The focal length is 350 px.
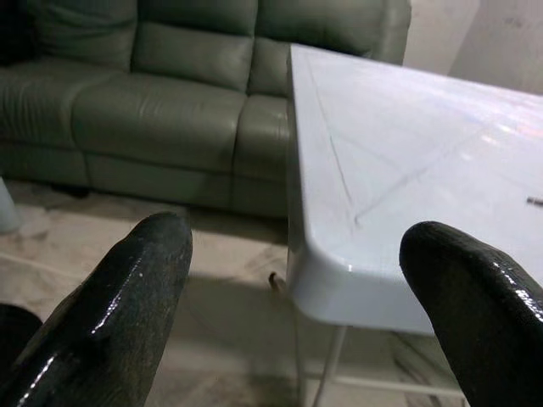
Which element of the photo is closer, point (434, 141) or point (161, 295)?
point (161, 295)

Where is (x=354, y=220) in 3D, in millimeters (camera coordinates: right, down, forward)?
(53, 10, 231)

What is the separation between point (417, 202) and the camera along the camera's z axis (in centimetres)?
27.5

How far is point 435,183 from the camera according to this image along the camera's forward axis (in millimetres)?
314

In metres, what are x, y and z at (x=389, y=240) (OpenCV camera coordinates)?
(0.073, 0.022, 0.220)

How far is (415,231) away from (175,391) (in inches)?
35.71

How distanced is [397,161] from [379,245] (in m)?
0.15

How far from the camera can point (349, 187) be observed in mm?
269

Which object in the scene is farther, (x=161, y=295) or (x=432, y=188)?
(x=432, y=188)

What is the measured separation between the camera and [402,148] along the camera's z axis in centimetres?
37.6

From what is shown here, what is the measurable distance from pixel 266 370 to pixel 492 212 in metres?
0.79

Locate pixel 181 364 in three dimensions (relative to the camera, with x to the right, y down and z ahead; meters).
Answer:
(-0.245, 0.409, 0.891)

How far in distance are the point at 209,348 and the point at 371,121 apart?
0.77 meters

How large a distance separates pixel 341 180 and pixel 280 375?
0.79 m

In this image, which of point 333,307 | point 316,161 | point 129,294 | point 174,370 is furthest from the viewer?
point 174,370

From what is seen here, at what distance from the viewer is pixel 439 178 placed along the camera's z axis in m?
0.33

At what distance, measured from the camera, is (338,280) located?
0.626 ft

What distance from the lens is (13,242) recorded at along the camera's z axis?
1089 mm

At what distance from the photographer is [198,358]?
910 millimetres

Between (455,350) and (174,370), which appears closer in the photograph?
(455,350)

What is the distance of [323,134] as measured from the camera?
36.0 cm

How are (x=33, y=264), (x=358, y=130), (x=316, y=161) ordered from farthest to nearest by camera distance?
(x=33, y=264) → (x=358, y=130) → (x=316, y=161)

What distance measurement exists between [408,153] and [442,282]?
12.20 inches
